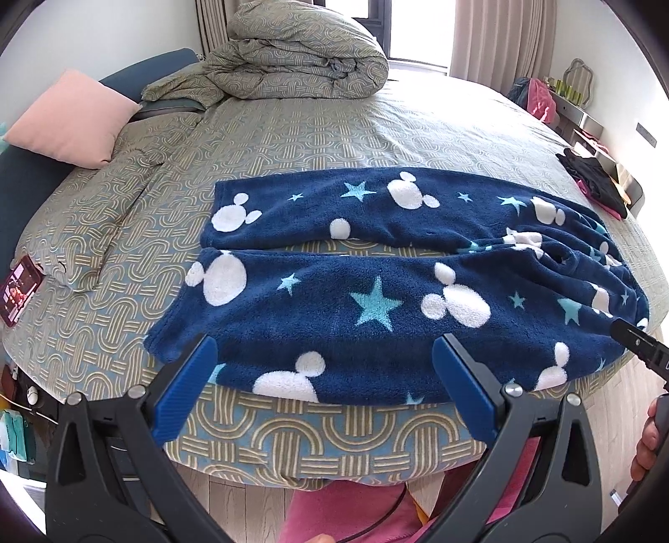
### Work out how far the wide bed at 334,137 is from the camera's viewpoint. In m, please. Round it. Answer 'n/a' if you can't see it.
0.55

